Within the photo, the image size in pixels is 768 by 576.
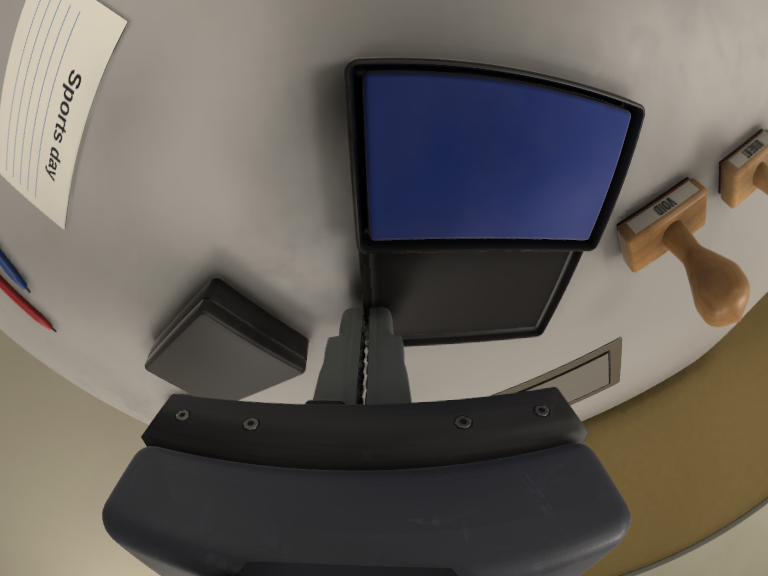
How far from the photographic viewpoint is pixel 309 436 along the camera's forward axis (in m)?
0.063

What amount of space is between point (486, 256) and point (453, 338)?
0.059 meters

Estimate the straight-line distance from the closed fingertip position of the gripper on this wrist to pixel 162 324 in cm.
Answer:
14.3

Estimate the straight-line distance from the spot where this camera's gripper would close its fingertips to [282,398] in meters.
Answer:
0.143

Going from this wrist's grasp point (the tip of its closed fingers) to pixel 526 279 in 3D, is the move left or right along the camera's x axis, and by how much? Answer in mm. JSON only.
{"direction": "right", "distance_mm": 83}

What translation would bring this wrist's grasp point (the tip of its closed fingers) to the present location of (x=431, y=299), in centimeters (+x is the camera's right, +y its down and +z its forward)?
(3.3, -1.3, -0.3)

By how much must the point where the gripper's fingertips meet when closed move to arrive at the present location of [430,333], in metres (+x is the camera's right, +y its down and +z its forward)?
(0.036, 0.007, 0.016)

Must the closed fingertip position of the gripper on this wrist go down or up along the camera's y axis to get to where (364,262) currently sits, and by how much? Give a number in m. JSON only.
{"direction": "up", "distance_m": 0.030}

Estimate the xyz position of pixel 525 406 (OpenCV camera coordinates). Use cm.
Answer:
(3.5, 3.0, 6.9)

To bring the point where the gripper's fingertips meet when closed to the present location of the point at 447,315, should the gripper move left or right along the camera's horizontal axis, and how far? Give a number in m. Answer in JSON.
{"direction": "right", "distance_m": 0.043}

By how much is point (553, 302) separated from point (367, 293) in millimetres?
106

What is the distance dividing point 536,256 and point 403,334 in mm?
85

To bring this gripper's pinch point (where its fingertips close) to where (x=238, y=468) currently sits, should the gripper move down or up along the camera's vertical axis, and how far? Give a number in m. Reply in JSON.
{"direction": "down", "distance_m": 0.018}

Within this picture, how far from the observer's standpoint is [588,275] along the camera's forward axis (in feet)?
0.519

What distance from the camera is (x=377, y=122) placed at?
0.087 m

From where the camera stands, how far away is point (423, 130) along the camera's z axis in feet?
0.292

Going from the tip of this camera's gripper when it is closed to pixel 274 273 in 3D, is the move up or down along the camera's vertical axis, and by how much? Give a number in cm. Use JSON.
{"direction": "up", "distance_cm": 2.6}

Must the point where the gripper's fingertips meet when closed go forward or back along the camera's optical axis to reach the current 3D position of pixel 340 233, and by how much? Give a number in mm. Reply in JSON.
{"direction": "back", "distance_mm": 29}

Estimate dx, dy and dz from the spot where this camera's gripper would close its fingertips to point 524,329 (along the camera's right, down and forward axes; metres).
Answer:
(0.096, 0.007, 0.018)

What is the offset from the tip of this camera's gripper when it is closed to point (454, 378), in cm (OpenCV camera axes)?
(6.4, 5.2, 7.2)
